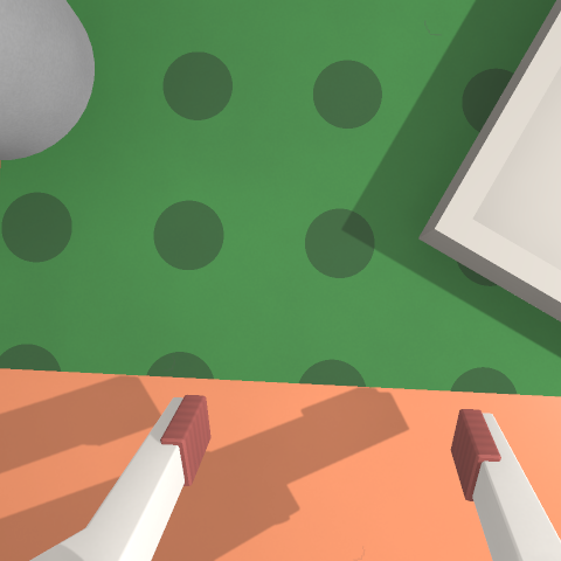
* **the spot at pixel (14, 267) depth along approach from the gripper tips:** 3.1 centimeters.
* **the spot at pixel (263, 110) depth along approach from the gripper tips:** 5.5 centimeters.
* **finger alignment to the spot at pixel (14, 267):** 10.1 centimeters left, 3.2 centimeters up.
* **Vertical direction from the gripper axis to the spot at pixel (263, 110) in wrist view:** Up.
